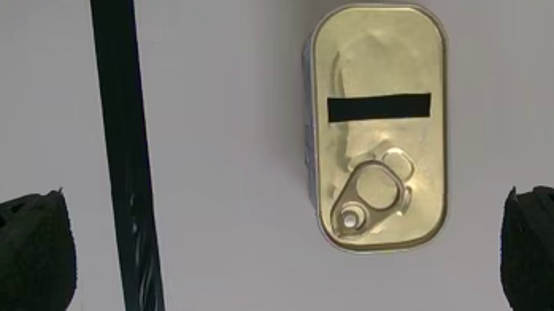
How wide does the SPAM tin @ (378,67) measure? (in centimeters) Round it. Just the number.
6
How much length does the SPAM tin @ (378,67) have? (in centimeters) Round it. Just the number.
10
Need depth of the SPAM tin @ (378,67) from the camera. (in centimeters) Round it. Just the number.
25
